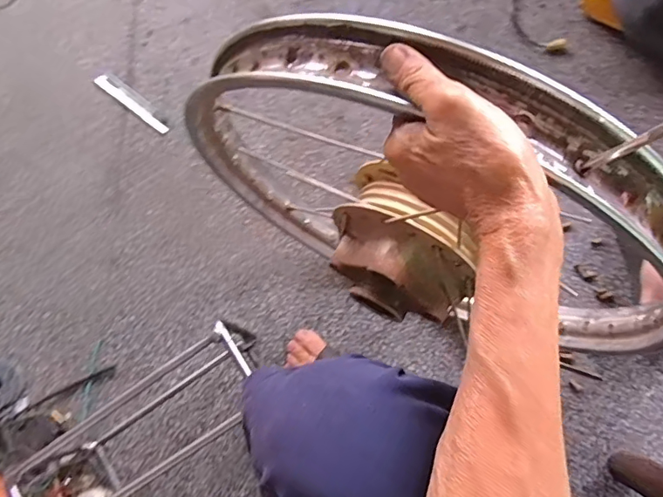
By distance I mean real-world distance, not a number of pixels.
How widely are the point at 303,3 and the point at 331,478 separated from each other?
86.6 centimetres

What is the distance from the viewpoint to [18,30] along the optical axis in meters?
0.933

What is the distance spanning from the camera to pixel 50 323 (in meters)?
0.755

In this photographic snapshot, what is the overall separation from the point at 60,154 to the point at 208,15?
0.348 metres

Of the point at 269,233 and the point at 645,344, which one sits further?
the point at 269,233

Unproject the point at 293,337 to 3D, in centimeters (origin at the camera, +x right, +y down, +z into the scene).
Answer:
(-5.1, 12.1, 68.8)

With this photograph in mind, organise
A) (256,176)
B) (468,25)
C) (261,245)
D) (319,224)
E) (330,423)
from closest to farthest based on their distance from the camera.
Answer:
(330,423), (256,176), (319,224), (261,245), (468,25)

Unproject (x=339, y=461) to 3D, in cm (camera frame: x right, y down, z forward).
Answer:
(0.4, 9.6, 22.5)

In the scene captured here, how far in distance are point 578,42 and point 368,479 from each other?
835 millimetres

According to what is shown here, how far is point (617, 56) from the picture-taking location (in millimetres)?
794

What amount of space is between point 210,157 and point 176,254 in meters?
0.273

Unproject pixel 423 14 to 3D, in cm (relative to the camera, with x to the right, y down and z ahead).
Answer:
(16.2, -41.0, 86.6)

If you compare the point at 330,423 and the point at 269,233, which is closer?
the point at 330,423

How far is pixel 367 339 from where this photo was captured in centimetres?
69.6

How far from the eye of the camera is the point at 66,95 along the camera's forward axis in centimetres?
86.7

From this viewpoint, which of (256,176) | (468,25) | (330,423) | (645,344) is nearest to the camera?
(330,423)

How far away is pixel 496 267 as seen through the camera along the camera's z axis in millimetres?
226

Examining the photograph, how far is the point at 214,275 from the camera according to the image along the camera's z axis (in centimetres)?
74.6

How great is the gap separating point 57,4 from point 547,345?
1.061m

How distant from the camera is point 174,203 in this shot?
2.604ft

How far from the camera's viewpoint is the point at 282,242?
750mm

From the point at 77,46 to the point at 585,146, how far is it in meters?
0.912
